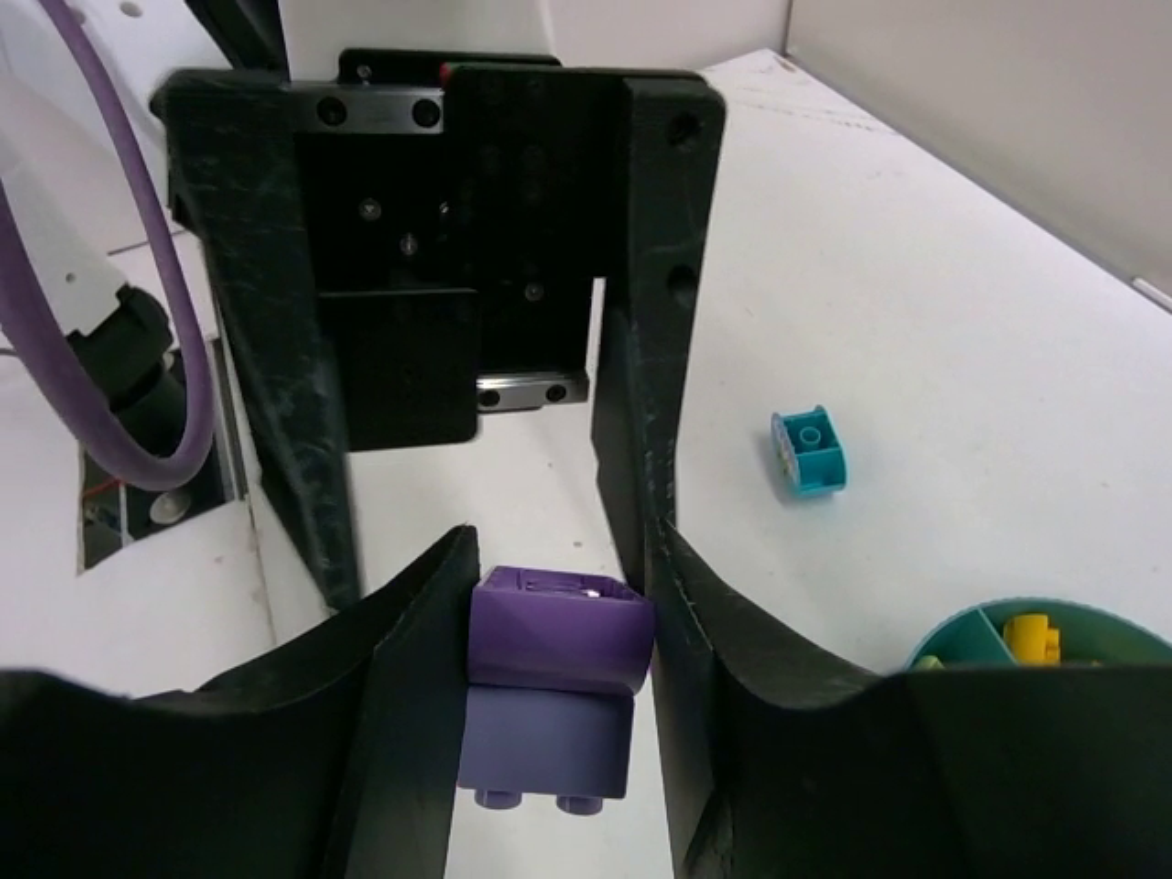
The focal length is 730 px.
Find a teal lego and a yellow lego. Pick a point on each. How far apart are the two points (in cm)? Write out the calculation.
Teal lego: at (808, 455), depth ≈ 46.1 cm
Yellow lego: at (1030, 638), depth ≈ 33.2 cm
Difference across the image ≈ 10.5 cm
Depth difference = 46.1 - 33.2 = 12.9 cm
Straight-line distance = √(difference across the image² + depth difference²) = √(10.5² + 12.9²) = 16.6 cm
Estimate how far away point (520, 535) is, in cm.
49.8
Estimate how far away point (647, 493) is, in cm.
16.1
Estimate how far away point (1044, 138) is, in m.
0.63
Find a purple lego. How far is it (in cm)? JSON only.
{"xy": [550, 683], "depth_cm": 12.7}
